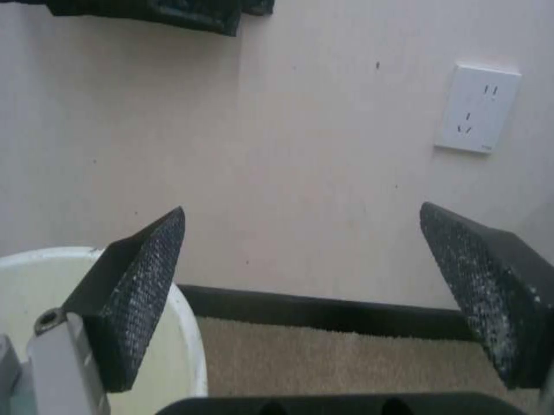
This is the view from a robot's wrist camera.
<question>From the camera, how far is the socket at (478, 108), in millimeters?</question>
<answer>About 383 mm.</answer>
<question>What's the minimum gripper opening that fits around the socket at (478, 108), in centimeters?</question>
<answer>About 9.2 cm.</answer>
